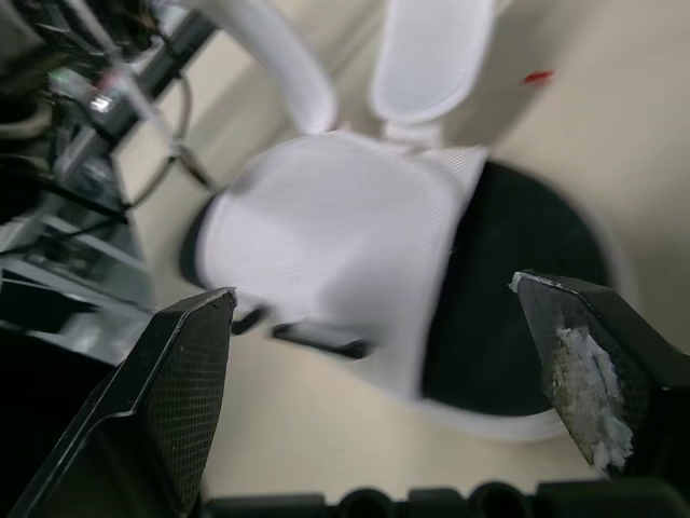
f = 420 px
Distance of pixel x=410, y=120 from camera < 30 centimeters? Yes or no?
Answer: Yes.
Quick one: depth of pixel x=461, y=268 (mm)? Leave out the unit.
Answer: 152
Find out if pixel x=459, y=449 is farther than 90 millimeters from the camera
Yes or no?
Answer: Yes.
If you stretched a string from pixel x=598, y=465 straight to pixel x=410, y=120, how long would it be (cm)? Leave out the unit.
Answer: 14.4
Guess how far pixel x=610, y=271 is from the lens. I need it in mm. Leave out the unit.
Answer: 127
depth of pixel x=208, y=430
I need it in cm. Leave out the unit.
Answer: 7.9
